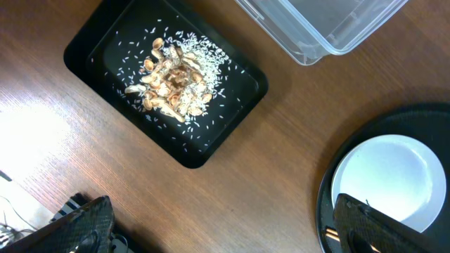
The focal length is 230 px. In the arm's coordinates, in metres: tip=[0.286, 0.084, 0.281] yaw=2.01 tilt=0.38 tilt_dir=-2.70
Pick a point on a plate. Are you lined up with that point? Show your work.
Plate: pixel (389, 174)
Going straight down, the gripper lands at: (225, 134)
Offset right in the picture ~ 0.281 m
Offset up in the picture ~ -0.066 m
Picture right, in the arm's axes = (cos(yaw), sin(yaw)) = (cos(2.01), sin(2.01)) = (-0.425, 0.905)
Picture up, in the arm's axes = (-sin(yaw), cos(yaw)) = (-0.905, -0.425)
Move = offset right * picture right + offset up * picture up = 0.281 * (-0.425, 0.905) + (-0.066) * (-0.905, -0.425) = (-0.060, 0.282) m
New position = tip + move = (0.286, 0.084) + (-0.060, 0.282) = (0.226, 0.366) m
Distance to move = sqrt((-0.060)**2 + 0.282**2) = 0.288 m
Lined up (within 0.02 m)? 0.288 >= 0.02, so no
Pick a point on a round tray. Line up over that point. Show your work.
Round tray: pixel (419, 121)
Going straight down, the gripper lands at: (225, 134)
Offset right in the picture ~ 0.323 m
Offset up in the picture ~ 0.025 m
Picture right, in the arm's axes = (cos(yaw), sin(yaw)) = (cos(2.01), sin(2.01)) = (-0.425, 0.905)
Picture up, in the arm's axes = (-sin(yaw), cos(yaw)) = (-0.905, -0.425)
Move = offset right * picture right + offset up * picture up = 0.323 * (-0.425, 0.905) + 0.025 * (-0.905, -0.425) = (-0.160, 0.282) m
New position = tip + move = (0.286, 0.084) + (-0.160, 0.282) = (0.126, 0.366) m
Distance to move = sqrt((-0.160)**2 + 0.282**2) = 0.324 m
Lined up already (within 0.02 m)? 0.324 >= 0.02, so no
